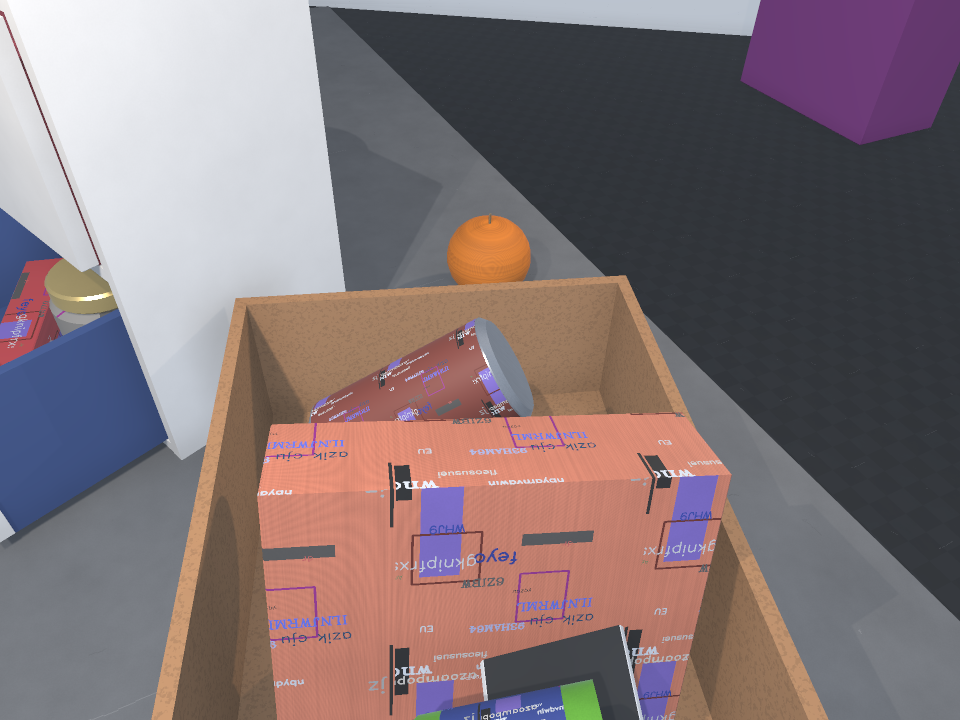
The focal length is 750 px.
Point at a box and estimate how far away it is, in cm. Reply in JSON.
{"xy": [479, 553], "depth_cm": 35.7}
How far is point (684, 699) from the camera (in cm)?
45.8
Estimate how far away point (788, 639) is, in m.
0.364
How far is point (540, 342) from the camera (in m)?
0.614
